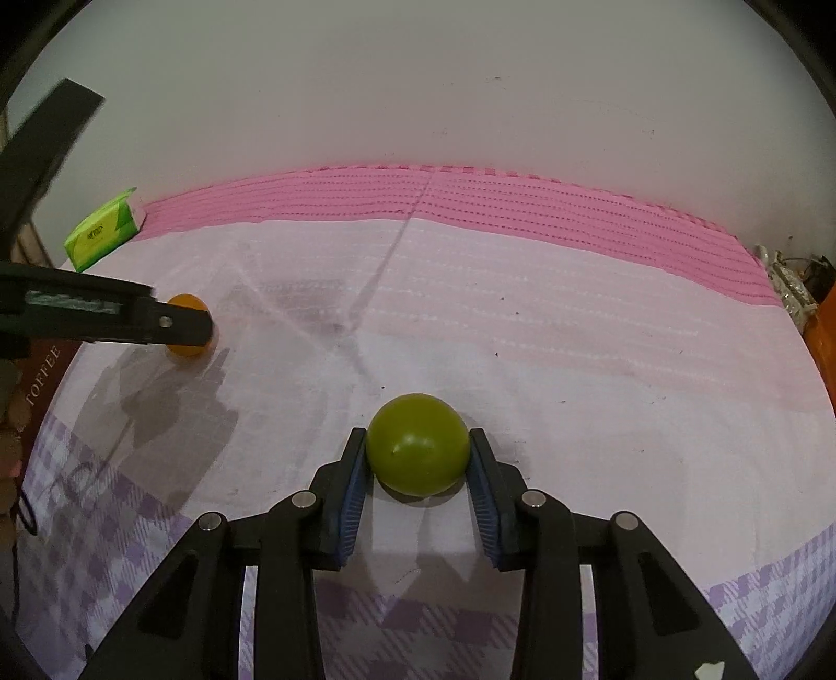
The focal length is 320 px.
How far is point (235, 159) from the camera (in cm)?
34.7
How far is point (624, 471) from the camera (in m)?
0.115
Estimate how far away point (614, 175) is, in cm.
29.8
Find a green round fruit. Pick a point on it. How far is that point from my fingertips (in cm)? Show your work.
Where the fingertips would meet: pixel (420, 442), depth ≈ 12.9 cm
Green round fruit: pixel (417, 445), depth ≈ 10.0 cm
Forward = object depth - fingertip depth = 10.0 - 12.9 = -2.9 cm
Right of the fingertips ≈ -0.1 cm
Down from the fingertips ≈ -0.7 cm
Straight-line distance = √(forward² + right² + down²) = √((-2.9)² + (-0.1)² + (-0.7)²) = 3.0 cm
